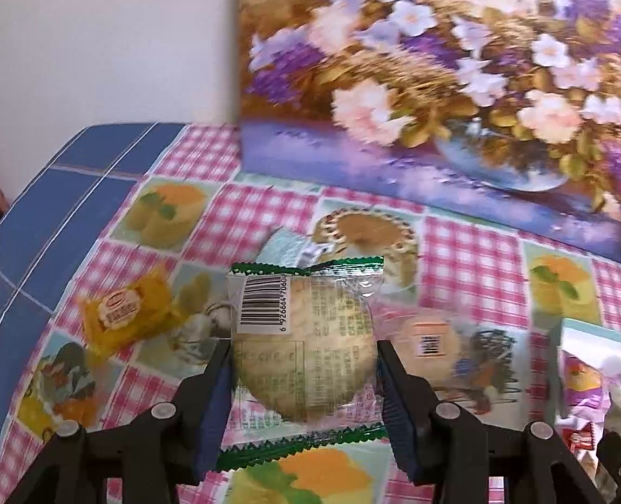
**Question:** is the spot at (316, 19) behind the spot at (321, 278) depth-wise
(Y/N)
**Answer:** Y

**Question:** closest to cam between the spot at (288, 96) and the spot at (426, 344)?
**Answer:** spot at (426, 344)

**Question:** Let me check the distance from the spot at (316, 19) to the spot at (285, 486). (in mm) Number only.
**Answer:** 420

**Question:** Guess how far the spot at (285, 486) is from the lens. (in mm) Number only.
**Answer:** 201

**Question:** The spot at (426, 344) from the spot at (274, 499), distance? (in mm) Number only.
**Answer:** 163

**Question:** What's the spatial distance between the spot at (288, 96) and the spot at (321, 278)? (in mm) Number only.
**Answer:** 286

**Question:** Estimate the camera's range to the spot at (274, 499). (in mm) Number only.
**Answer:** 195

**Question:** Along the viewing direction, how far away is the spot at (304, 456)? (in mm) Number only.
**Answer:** 216

